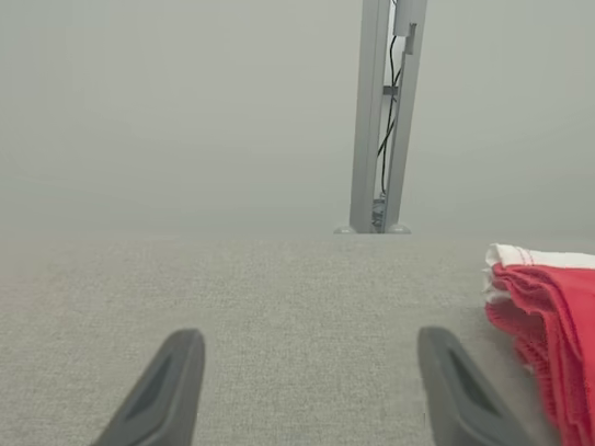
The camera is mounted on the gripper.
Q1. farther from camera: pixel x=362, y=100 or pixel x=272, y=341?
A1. Pixel x=362, y=100 is the farther one.

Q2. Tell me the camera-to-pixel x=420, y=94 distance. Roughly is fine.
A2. I'd say 0.71 m.

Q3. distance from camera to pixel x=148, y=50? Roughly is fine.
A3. Looks like 0.68 m.

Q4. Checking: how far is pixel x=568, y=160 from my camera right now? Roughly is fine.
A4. It's 0.74 m away.

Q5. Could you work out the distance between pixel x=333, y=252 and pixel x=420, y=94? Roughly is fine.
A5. approx 0.37 m

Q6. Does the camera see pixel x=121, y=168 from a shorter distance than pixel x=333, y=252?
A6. nope

